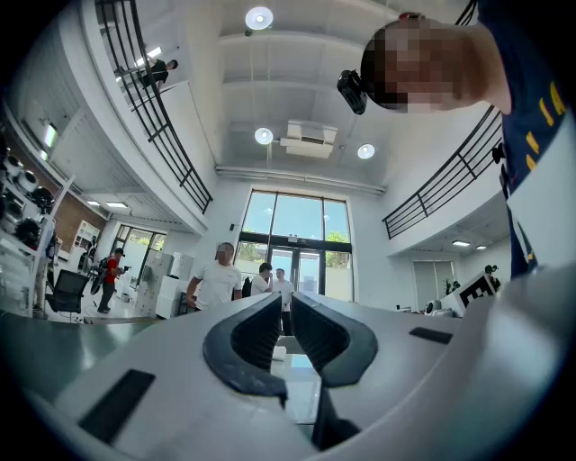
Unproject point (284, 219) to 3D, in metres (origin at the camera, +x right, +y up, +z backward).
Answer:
(-0.034, 0.253, -4.395)

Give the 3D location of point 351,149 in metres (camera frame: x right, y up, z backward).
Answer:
(2.286, 2.724, -4.091)

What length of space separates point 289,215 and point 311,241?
1.142 metres

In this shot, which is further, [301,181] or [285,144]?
[301,181]

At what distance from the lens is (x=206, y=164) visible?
3679mm

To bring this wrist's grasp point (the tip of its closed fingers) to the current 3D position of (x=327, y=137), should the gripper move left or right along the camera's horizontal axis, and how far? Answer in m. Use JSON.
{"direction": "right", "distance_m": 1.189}

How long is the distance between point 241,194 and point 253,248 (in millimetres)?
1910

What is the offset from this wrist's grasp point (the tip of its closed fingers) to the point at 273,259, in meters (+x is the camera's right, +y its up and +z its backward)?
(-0.373, -0.889, -3.706)

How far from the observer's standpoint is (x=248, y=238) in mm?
3980

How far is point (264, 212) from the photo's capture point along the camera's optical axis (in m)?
4.454

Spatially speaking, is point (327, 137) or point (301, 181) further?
point (301, 181)

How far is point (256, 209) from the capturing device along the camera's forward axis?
4506mm

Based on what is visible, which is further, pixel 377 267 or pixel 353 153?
pixel 353 153

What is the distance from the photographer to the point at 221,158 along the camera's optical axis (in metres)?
4.210

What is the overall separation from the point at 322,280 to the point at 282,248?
58.01 inches

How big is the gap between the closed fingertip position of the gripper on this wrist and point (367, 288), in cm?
420.1

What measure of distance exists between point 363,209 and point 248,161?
15.015ft

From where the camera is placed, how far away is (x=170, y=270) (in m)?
2.869

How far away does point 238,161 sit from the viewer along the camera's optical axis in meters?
4.832

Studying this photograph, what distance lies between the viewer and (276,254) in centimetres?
389.1

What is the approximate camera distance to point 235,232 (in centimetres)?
380.5

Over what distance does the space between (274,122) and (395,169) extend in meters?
4.311

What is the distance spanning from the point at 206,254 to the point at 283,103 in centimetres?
489.5

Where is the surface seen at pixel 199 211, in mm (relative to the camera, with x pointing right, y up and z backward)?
(-2341, 429, -3308)

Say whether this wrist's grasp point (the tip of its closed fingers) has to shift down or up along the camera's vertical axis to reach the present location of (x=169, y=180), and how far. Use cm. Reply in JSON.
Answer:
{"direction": "up", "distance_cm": 96.1}
